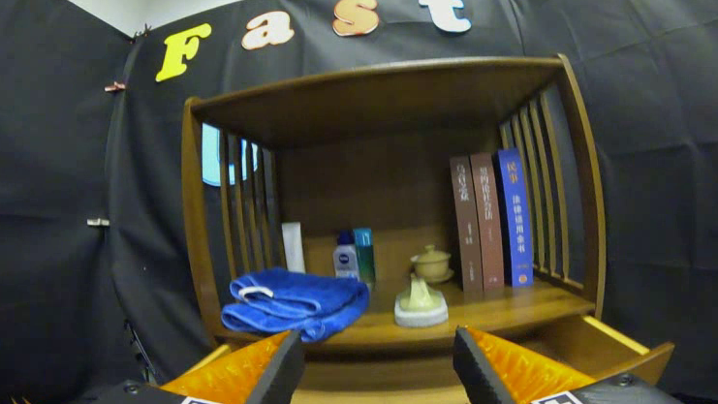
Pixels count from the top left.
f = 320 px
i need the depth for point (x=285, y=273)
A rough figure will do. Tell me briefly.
Roughly 51 centimetres.

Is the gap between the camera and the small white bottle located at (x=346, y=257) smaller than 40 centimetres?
no

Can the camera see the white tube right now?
yes

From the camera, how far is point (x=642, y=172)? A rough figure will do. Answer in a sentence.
The camera is 64 centimetres from point (x=642, y=172).

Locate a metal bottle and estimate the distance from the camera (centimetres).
I can't find the metal bottle in this picture.

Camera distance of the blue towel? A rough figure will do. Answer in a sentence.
It's roughly 41 centimetres from the lens.

